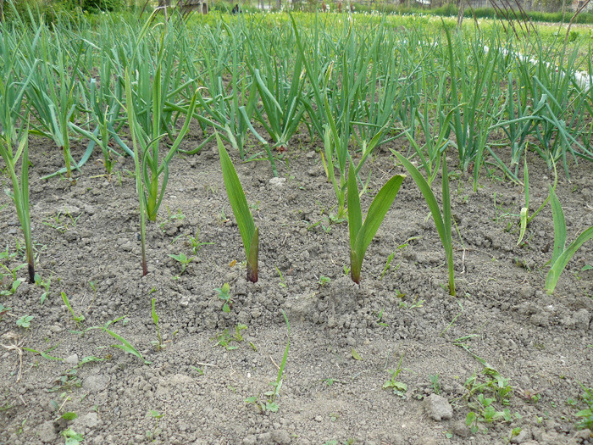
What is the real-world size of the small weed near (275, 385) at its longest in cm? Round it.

13 cm

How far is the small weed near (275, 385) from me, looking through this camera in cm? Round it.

86 cm

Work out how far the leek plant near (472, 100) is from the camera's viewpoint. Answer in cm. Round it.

133 cm

